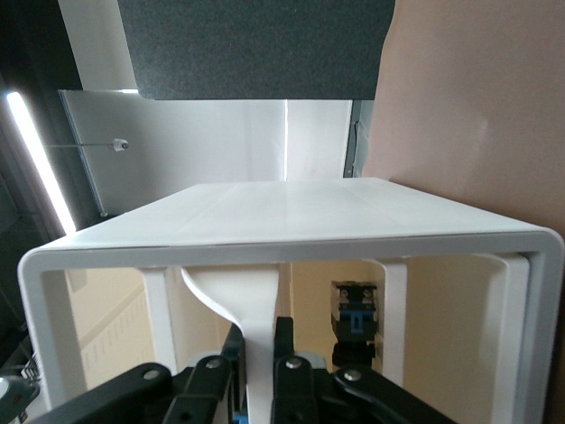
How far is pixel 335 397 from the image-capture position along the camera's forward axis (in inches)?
4.21

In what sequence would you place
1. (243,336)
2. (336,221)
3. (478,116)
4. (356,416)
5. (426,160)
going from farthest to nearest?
(426,160), (478,116), (336,221), (243,336), (356,416)

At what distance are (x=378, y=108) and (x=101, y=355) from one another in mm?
510

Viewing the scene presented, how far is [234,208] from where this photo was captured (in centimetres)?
28.0

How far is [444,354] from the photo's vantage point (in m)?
0.265

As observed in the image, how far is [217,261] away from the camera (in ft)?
0.594

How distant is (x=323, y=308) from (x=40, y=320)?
19.0cm

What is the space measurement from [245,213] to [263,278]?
0.093 meters

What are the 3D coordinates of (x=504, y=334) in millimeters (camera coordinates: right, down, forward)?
(130, 71, 200)

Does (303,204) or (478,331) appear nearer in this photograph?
(478,331)

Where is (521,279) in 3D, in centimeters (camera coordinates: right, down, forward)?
(13.2, 3.7, 19.0)

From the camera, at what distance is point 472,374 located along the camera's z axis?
0.767ft

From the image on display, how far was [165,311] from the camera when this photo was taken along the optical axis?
0.194 metres

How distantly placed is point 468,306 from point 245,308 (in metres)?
0.169

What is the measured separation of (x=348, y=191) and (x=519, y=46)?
0.177m

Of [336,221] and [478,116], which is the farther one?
[478,116]

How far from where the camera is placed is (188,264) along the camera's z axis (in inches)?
7.17

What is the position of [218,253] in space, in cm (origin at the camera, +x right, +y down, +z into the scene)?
(-3.3, 2.1, 18.0)

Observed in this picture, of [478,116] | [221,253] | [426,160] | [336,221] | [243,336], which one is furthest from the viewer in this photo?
[426,160]

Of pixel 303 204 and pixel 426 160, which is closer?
pixel 303 204

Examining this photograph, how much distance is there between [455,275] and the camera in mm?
239

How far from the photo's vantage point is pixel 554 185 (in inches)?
7.89

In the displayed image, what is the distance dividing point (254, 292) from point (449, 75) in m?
0.290
